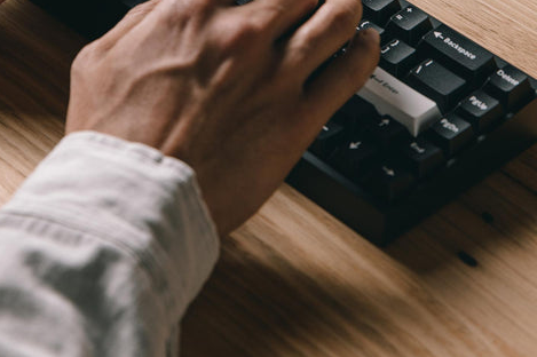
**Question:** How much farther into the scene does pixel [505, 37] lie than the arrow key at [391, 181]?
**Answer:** 4.3 inches.

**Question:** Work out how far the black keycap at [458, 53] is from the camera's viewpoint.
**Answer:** 25.4 inches.

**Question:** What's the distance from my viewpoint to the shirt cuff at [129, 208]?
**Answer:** 21.9 inches.

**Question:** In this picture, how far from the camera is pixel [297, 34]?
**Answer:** 24.6 inches.

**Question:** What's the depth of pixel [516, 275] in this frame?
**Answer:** 23.7 inches.

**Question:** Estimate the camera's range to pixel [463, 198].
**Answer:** 24.9 inches.

